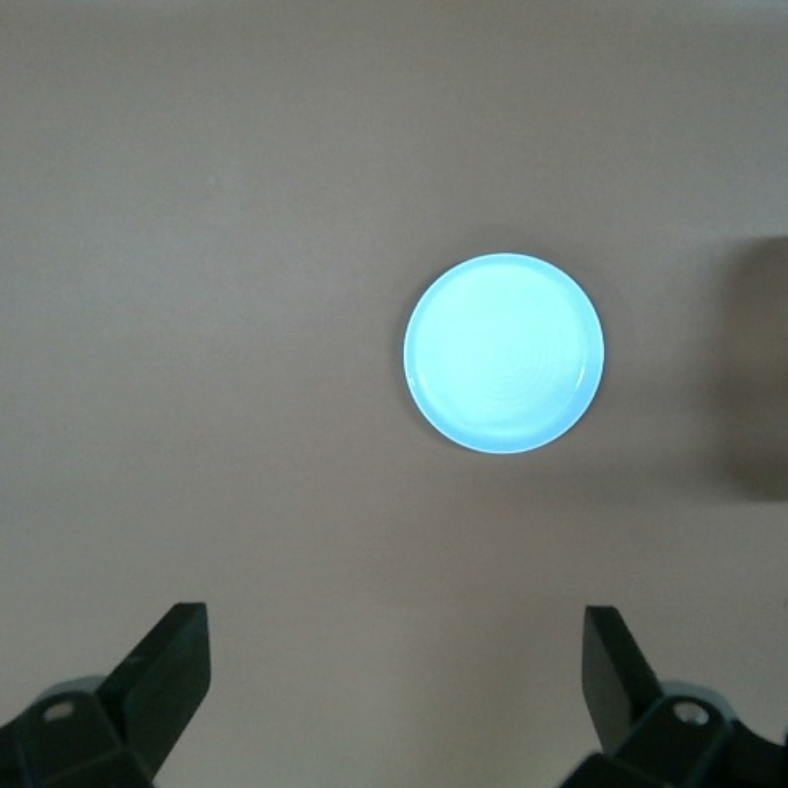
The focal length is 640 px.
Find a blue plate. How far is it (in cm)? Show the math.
Position in the image: (504, 352)
Endpoints: (404, 353), (604, 353)
Apparent size = 604 - 404 = 200 px
True size ~ 18.7 cm
Depth = focal length * true size / apparent size = 640 * 18.7 / 200 = 59.8 cm
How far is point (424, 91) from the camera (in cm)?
57.8
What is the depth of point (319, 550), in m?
0.631
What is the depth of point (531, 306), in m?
0.599
